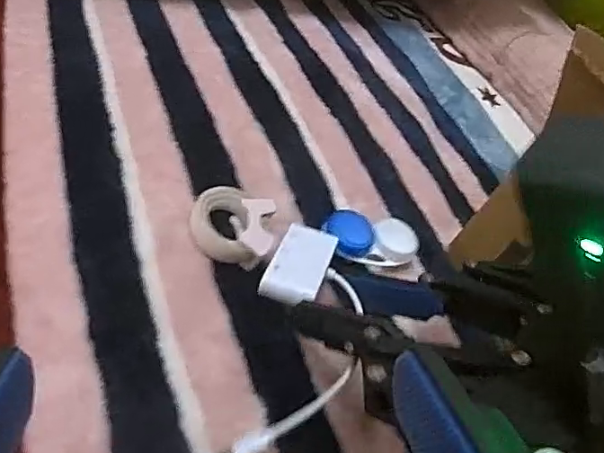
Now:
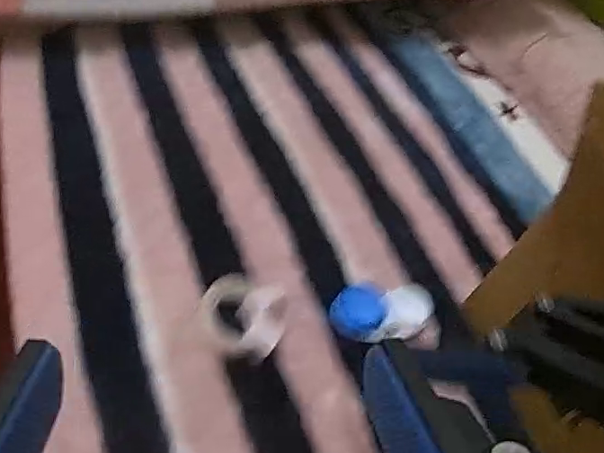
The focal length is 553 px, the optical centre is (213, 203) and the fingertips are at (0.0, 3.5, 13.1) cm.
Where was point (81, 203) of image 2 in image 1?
[79, 112]
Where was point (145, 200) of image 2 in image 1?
[142, 115]
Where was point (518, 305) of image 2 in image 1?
[498, 249]
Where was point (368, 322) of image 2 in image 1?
[357, 246]
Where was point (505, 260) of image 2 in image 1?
[485, 207]
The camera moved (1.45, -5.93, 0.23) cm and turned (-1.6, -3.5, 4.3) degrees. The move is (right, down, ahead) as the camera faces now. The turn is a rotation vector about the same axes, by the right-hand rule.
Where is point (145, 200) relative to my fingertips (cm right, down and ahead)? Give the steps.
In image 1: (142, 115)
Lens distortion: small
Corrected for the turn = (142, 115) rotated by (1.6, 3.5, -4.3) degrees = (169, 104)
Parallax in y = 104 - 200 = -96 px
Pixels from centre = 104 - 203 = -99 px
Depth = (focal length · move down - pixels from centre · move ahead) / parallax = (553 · (-5.93) - (-99) · 0.23) / (-96) = (-3279.29 - (-22.77)) / (-96) = -3256.52 / (-96) = 33.9 cm
Right of the camera = (x - centre x) · depth / focal length = (145 - 213) · 33.9 / 553 = -4.2 cm
Down from the camera = (y - centre y) · depth / focal length = (200 - 203) · 33.9 / 553 = -0.2 cm
Offset = (right, down, depth) - fingertips = (-4.2, -0.2, 33.9) - (0.0, 3.5, 13.1) = (-4.2, -3.7, 20.8) cm
Is that point where the fingertips would close? no
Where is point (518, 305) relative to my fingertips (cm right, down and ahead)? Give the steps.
In image 1: (498, 249)
Lens distortion: too large to triangulate
Estimated depth ≈ 28.9 cm
Right of the camera ≈ 18.1 cm
Down from the camera ≈ 6.0 cm
Offset = (right, down, depth) - fingertips = (18.1, 6.0, 28.9) - (0.0, 3.5, 13.1) = (18.1, 2.5, 15.8) cm
Is that point where the fingertips would close? no
